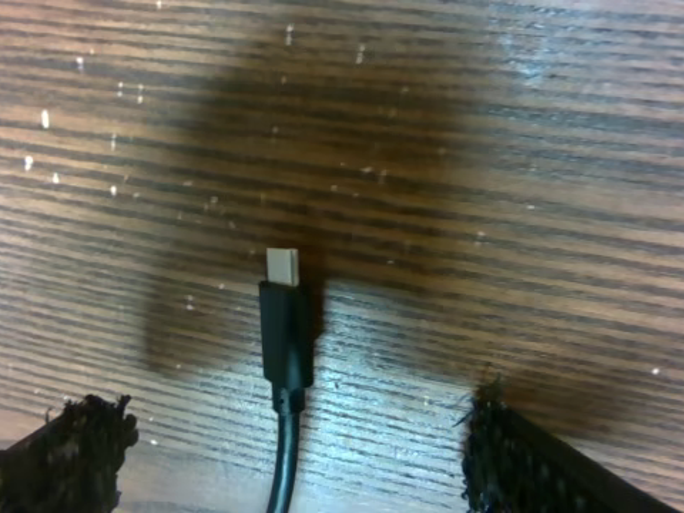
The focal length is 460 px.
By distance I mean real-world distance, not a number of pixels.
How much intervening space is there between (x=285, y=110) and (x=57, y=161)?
5.1cm

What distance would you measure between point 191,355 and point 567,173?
0.277 feet

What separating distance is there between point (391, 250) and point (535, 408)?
1.75 inches

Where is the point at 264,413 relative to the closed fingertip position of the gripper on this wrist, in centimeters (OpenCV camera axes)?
(-1.0, 0.2, 1.2)

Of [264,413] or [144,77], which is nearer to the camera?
[144,77]

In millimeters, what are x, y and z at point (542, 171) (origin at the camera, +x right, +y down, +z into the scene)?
(34, -15, 82)

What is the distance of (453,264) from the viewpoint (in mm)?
89

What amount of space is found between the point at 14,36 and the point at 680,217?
12.6cm

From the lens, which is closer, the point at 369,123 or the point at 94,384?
the point at 369,123

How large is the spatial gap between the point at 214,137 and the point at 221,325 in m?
0.040

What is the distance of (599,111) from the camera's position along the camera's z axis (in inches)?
3.08

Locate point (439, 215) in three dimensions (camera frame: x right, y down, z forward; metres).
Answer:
(0.018, -0.007, 0.086)

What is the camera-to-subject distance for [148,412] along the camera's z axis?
0.111 metres

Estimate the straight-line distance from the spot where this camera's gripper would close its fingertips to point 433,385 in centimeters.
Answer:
2.9

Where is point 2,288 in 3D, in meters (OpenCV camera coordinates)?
(-0.082, 0.008, 0.104)

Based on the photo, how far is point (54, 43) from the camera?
0.275ft

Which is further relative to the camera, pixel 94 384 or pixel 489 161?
pixel 94 384

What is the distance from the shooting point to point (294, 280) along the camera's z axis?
0.296ft

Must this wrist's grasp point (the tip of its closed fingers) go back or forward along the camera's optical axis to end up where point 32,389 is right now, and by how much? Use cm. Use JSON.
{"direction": "forward", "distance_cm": 1.9}

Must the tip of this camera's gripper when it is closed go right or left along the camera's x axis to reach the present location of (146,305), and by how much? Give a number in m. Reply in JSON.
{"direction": "left", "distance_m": 0.036}

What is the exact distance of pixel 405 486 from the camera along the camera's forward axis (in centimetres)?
10.8

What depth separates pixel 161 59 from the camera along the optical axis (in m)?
0.083

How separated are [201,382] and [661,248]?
0.313 ft

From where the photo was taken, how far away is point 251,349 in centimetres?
10.1

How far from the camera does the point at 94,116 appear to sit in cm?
8.8
